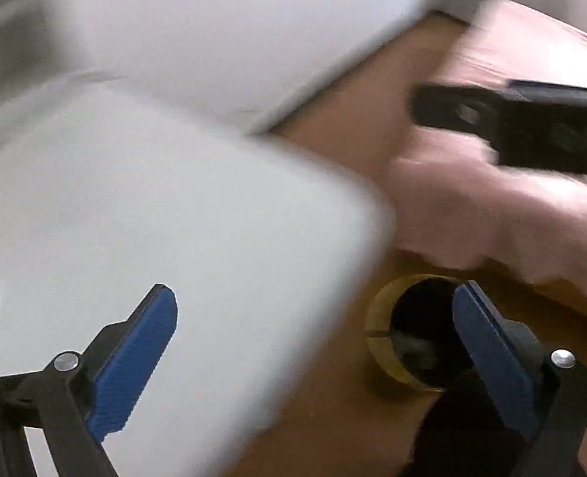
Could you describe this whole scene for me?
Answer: A blurry view looks past blue-padded gripper fingers at a white tabletop with a rounded corner. Beyond it, a brown floor holds a round, dark-centred container with a pale rim, and wrinkled pink fabric hangs nearby. A dark piece of the equipment juts in at the upper right.
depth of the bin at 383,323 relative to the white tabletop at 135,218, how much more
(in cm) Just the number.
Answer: 39
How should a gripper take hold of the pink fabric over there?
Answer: Pinch a loose fold gently and lift slowly so the cloth doesn't snag or drag.
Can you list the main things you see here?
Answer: White tabletop, pink fabric, round dark bin, brown floor, gripper fingers
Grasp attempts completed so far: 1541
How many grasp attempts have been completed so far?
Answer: 1541 grasp attempts
